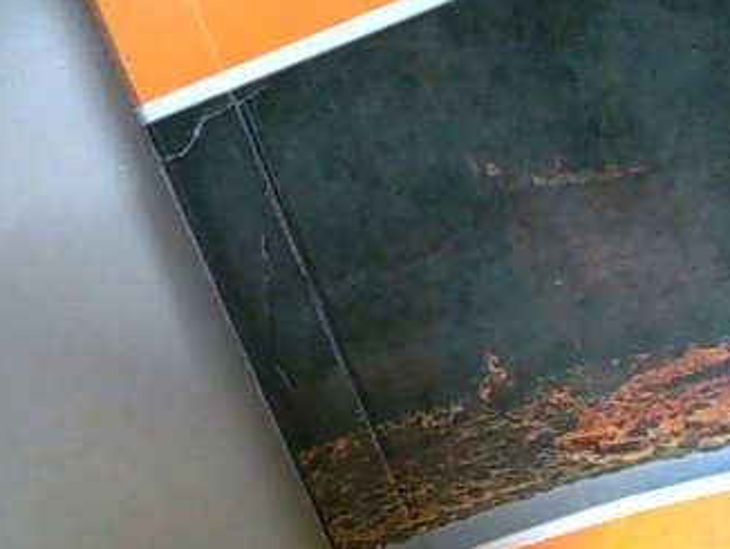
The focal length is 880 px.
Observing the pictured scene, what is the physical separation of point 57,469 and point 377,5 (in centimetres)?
5.2

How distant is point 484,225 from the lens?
3.40 inches

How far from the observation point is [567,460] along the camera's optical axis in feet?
0.300

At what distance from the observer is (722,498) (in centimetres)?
9.6

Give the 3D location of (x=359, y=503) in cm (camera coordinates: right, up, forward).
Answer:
(-0.1, -2.3, 8.8)

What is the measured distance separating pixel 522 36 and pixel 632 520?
0.051 meters

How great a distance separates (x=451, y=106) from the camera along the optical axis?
0.084m

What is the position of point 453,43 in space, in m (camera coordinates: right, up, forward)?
(0.008, 0.021, 0.083)

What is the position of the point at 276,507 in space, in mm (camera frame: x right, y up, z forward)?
(-9, -23, 86)

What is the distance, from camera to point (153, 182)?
0.079m

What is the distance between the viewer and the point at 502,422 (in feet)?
0.294

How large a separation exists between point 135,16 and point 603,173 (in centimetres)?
4.7

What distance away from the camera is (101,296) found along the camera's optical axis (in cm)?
7.9

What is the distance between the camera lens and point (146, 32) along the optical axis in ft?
0.253

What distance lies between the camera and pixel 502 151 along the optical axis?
0.086 meters

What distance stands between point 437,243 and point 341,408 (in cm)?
1.9

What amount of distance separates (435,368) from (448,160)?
0.067ft
